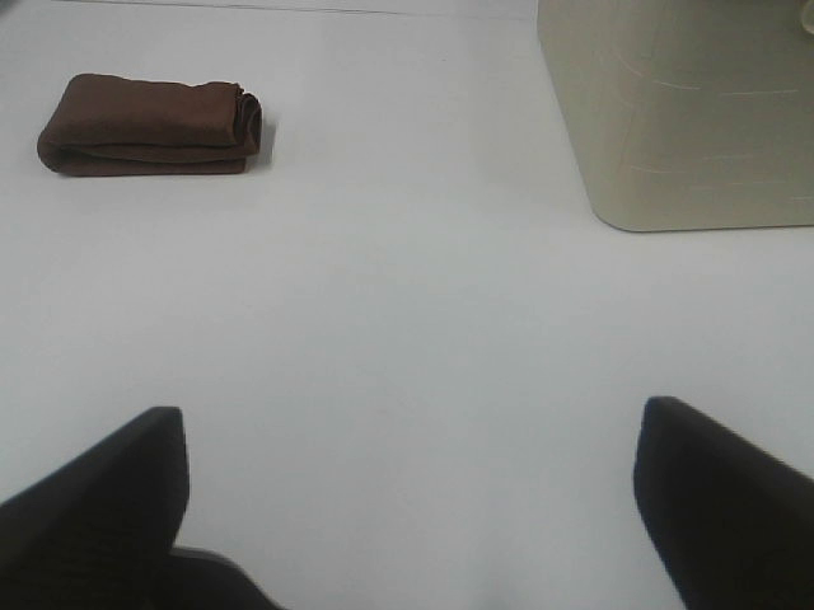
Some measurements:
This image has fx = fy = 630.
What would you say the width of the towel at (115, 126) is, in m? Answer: 0.076 m.
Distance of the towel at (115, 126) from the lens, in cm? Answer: 50.1 cm.
